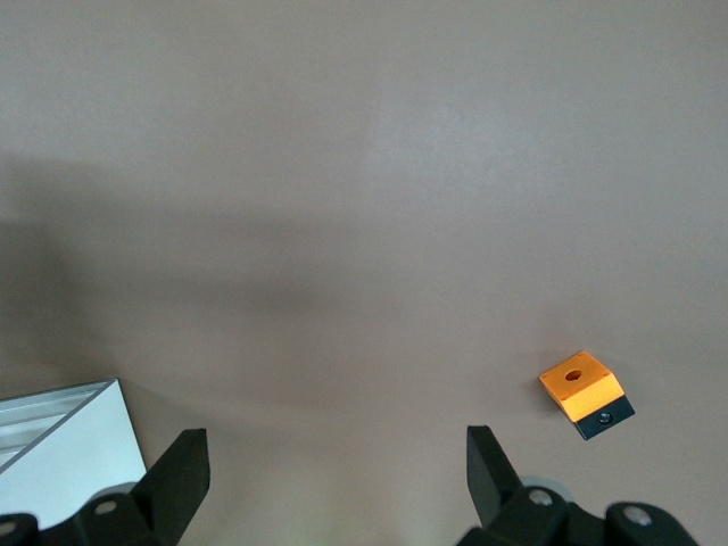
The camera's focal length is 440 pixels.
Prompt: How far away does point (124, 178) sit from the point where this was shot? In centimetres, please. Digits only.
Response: 55.4

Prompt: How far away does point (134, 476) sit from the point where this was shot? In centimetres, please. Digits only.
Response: 60.6

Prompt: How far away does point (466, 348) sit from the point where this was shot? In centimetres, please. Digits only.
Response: 60.0

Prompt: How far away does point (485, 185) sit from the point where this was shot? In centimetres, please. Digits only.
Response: 55.3

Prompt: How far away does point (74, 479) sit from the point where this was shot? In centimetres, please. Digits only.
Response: 49.5

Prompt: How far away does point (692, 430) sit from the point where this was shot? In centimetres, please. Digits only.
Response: 62.4

